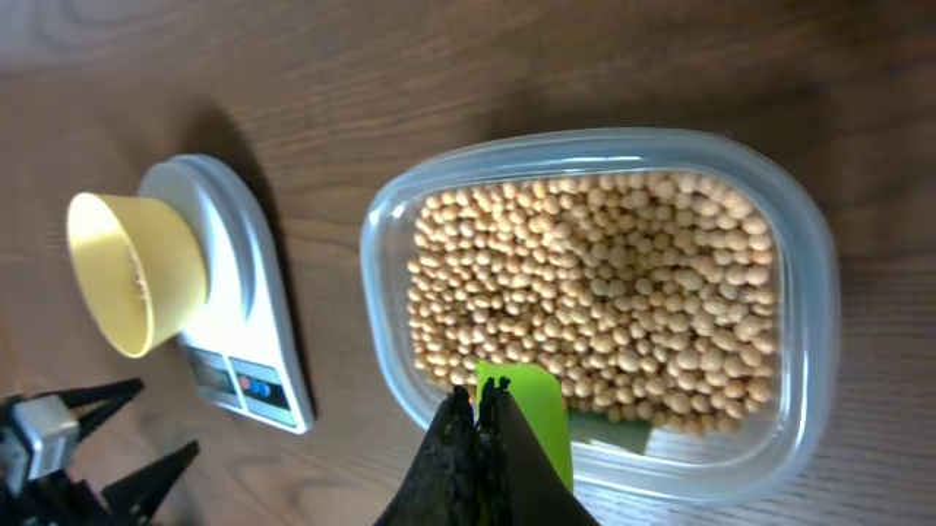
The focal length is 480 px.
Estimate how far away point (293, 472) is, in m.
0.42
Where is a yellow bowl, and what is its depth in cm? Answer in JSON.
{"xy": [125, 272], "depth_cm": 37.6}
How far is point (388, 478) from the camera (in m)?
0.35
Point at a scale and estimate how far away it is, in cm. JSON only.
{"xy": [236, 336], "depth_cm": 37.2}
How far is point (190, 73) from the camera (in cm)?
36.0
